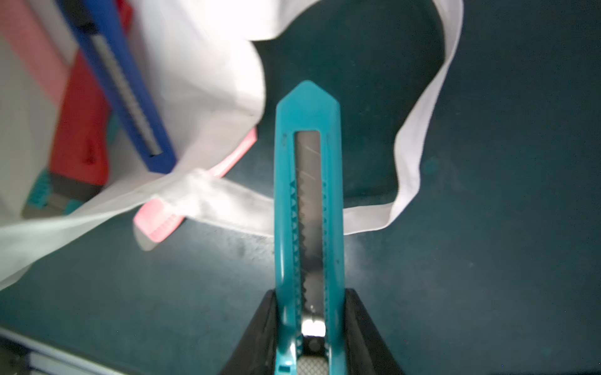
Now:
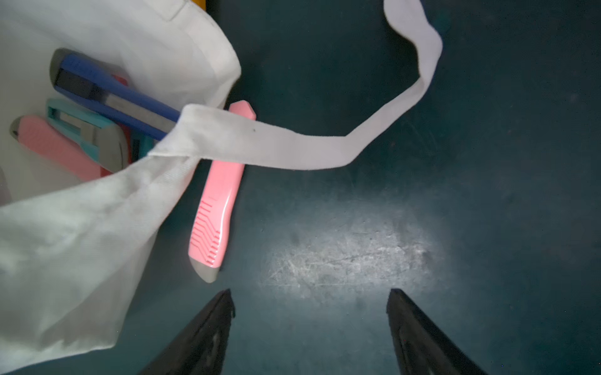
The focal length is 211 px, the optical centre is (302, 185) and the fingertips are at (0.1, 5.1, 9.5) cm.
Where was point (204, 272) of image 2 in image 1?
[144, 241]
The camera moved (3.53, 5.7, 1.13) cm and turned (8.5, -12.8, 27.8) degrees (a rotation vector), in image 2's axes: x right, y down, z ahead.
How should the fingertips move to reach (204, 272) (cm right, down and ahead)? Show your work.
In image 1: (144, 241)
Lens distortion: small
With the camera's turn undone = (144, 241) rotated by (-8.5, 12.8, -27.8) degrees = (246, 322)
Shift in y = 322 - 272 = 50 px
Pixels from centre = 322 - 185 = 137 px
Depth = (focal length · move down - pixels from centre · move ahead) / shift = (211 · 5.7 - 137 · 1.13) / 50 = (1202.7 - 154.81) / 50 = 1047.89 / 50 = 21.0 cm
Right of the camera ≈ -9.8 cm
Down from the camera ≈ 8.2 cm
From the fingertips = (right, down, depth) - fingertips = (-9.8, 8.2, 21.0) - (0.1, 5.1, 9.5) = (-9.9, 3.1, 11.5) cm
If I closed now, would that point be between the fingertips? no
